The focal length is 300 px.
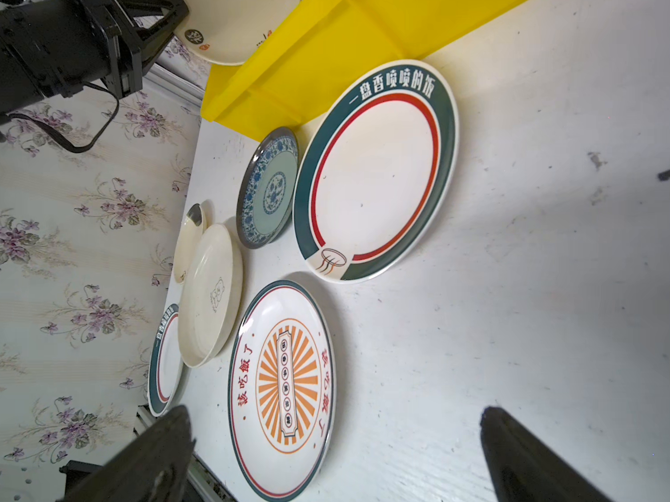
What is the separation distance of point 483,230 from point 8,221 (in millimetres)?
810

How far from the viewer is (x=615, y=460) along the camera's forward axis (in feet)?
0.411

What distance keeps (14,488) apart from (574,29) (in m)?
0.596

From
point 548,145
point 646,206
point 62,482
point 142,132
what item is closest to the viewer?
point 646,206

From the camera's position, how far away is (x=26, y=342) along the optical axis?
56.4 cm

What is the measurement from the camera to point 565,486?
6.3 cm

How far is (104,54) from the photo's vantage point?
25.4cm

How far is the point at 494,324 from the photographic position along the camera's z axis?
0.557 ft

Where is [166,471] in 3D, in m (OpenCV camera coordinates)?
(-0.046, 0.057, 0.081)

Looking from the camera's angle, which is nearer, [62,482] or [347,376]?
[347,376]

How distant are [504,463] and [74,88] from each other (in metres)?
0.371

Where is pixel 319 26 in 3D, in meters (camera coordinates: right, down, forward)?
(-0.012, -0.161, 0.229)

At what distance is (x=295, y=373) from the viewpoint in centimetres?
28.5

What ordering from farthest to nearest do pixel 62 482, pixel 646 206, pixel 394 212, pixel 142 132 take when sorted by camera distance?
pixel 142 132 > pixel 62 482 > pixel 394 212 > pixel 646 206

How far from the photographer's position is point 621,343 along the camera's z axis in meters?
0.131

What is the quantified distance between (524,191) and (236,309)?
1.110ft

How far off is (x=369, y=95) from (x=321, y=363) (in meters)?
0.229

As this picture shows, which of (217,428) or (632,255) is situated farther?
(217,428)

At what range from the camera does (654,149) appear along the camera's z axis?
0.136 m

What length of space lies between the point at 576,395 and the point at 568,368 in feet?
0.036

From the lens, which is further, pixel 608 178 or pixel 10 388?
pixel 10 388

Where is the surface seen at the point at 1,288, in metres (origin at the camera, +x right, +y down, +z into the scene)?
(-0.621, 0.065, 0.550)

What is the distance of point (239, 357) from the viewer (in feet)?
1.159
